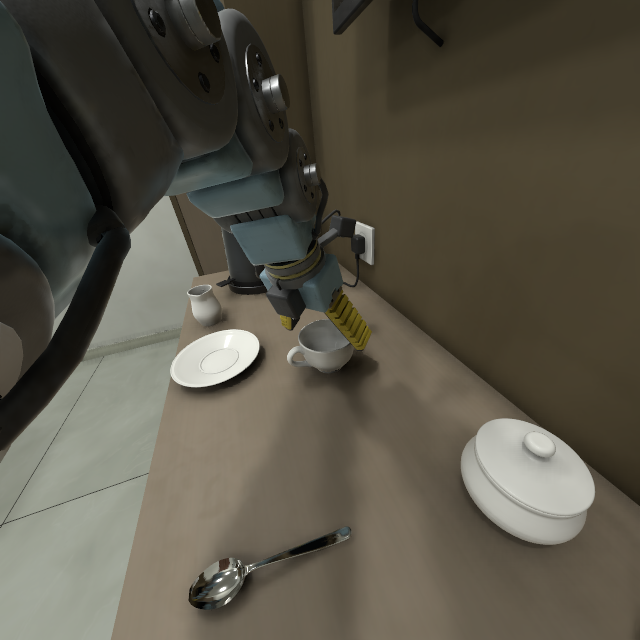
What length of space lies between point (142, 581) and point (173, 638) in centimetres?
5.4

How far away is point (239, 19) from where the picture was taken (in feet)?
0.409

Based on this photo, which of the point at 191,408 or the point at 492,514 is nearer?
the point at 492,514

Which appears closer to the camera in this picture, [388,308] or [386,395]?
[386,395]

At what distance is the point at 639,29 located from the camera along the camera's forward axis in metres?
0.169

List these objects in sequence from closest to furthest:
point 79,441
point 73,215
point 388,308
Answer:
point 73,215 → point 388,308 → point 79,441

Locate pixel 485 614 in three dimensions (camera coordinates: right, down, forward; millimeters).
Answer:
(122, 216, 189)

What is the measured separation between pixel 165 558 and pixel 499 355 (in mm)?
424

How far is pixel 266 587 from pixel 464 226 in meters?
0.433

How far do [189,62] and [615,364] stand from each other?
1.170 ft

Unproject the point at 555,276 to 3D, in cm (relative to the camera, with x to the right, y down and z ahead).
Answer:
(23.0, -4.3, 25.2)

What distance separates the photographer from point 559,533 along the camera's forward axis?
0.619 feet

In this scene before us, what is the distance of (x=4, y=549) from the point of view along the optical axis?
90.2 centimetres

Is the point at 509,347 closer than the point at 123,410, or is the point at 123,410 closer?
the point at 509,347

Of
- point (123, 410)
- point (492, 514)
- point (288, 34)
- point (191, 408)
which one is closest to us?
point (492, 514)

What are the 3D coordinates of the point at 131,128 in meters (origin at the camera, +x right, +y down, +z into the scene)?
(-0.051, -0.052, 0.070)

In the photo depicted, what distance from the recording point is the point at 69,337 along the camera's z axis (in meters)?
0.052

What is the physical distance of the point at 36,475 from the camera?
44.19 inches

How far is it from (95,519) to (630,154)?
5.137 feet

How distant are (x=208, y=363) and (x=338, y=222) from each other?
0.325 meters

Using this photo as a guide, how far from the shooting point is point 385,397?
36.1 centimetres

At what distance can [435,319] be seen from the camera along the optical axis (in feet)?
1.441

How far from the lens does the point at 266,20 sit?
1.993 feet
